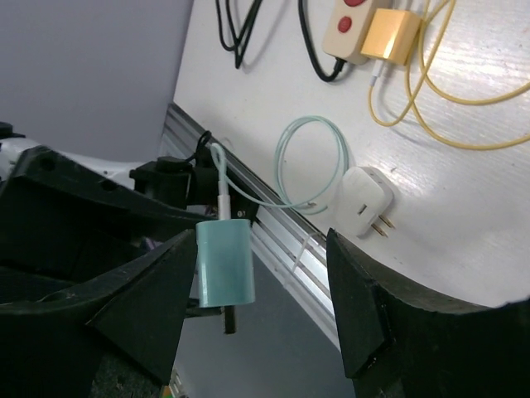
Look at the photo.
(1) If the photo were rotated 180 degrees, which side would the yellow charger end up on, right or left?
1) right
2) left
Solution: 2)
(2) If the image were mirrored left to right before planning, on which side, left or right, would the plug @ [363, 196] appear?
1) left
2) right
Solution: 1)
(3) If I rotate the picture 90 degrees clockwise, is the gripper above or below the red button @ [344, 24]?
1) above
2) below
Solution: 1)
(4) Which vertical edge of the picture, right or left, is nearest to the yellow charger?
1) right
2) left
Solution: 1)
